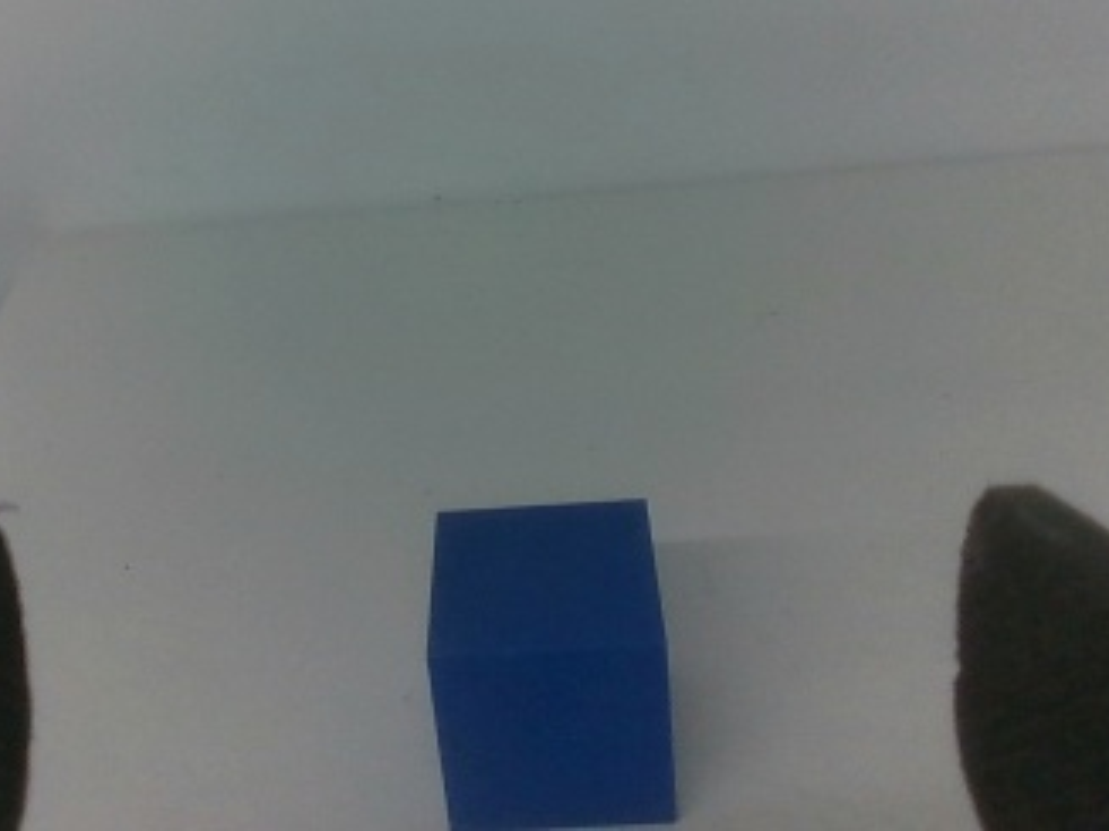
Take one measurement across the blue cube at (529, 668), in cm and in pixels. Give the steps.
Actual span ~ 4.8 cm
Edge pixels: (428, 674), (665, 660)
Apparent span = sqrt((665 - 428)**2 + (674 - 660)**2) = 237 px
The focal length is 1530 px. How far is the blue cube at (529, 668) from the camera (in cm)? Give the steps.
Depth = focal length * actual span / apparent span = 1530 * 4.8 / 237 = 31.0 cm
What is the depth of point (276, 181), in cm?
63.2
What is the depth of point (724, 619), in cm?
39.4
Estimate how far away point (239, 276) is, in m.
0.60
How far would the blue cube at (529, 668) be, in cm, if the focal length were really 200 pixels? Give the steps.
Depth = focal length * actual span / apparent span = 200 * 4.8 / 237 = 4.1 cm
